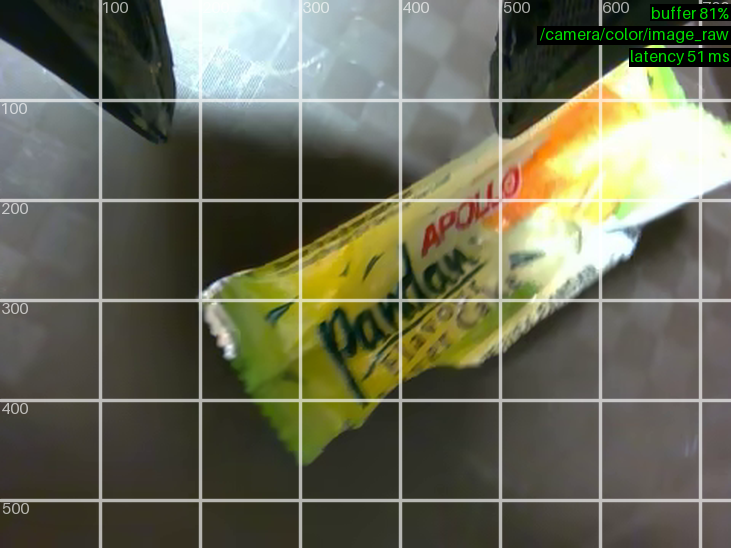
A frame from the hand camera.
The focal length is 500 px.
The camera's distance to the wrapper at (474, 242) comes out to 4.2 in.
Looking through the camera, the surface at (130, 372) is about 4.1 in away.
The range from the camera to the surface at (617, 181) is 4.6 in.
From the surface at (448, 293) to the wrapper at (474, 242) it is 0.5 in.
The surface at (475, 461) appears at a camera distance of 4.8 in.
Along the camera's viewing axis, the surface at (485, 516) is 4.8 in out.
